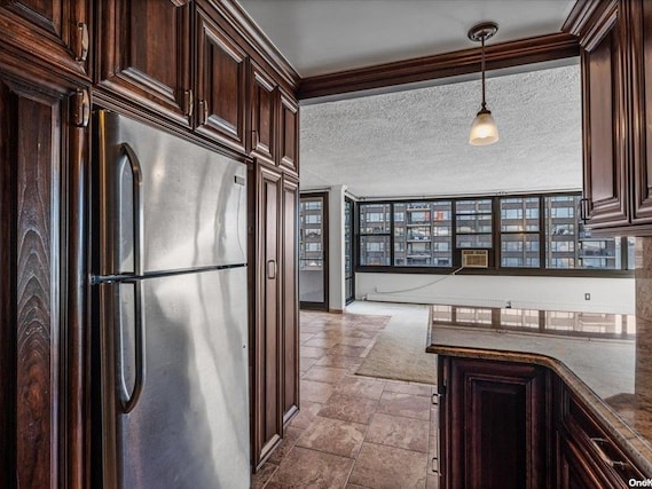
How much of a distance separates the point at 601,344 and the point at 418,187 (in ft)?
16.8

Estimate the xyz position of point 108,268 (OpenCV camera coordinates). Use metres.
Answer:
(-0.63, 0.07, 1.02)

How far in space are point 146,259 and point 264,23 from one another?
1294mm

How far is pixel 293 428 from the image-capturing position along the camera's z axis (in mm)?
2444

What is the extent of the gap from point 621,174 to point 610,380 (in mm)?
822

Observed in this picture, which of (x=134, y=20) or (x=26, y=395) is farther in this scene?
(x=134, y=20)

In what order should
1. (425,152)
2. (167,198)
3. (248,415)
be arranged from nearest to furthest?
(167,198) < (248,415) < (425,152)

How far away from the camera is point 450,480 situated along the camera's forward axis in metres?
1.42

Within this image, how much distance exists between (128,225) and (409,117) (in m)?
2.46

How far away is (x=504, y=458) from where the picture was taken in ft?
4.46

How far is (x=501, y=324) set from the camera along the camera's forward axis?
180 centimetres

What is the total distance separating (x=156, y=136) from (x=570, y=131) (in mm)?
3546

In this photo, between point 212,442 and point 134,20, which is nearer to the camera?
point 134,20

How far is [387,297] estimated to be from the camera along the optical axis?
24.5 ft

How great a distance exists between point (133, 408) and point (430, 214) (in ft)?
22.9

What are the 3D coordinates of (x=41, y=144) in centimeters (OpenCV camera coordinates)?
(-71, -25, 88)

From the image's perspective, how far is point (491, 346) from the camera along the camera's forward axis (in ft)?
4.64

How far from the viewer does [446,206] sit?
287 inches

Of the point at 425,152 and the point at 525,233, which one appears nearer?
the point at 425,152

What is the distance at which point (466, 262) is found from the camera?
277 inches

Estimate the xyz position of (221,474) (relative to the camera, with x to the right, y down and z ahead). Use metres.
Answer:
(-0.46, 1.01, 1.55)

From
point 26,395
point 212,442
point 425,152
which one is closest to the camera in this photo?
point 26,395

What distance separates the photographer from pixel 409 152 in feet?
13.2
